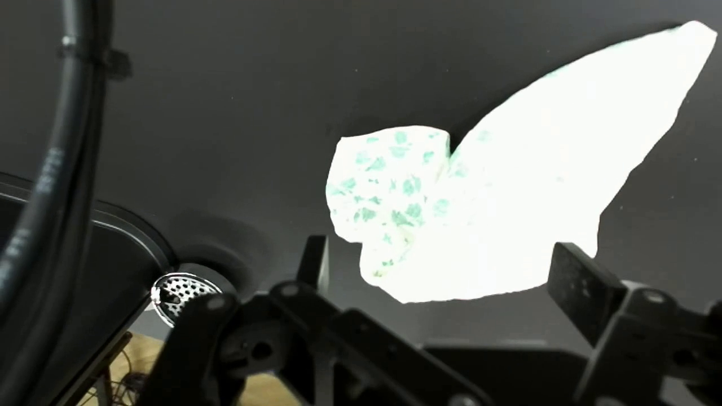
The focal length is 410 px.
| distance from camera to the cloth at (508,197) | 0.332 m |
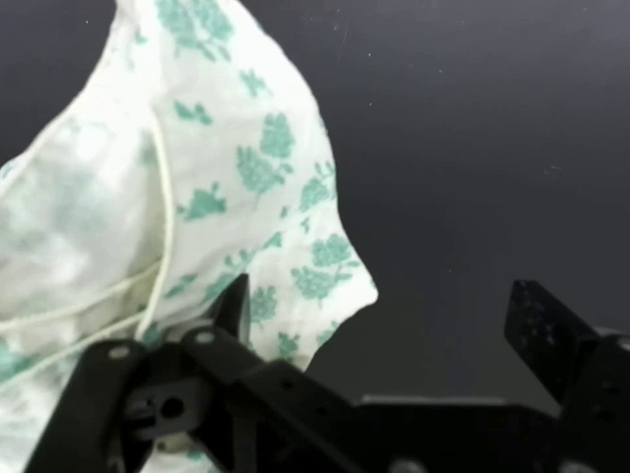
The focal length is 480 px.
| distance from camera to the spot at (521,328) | 0.154 m |
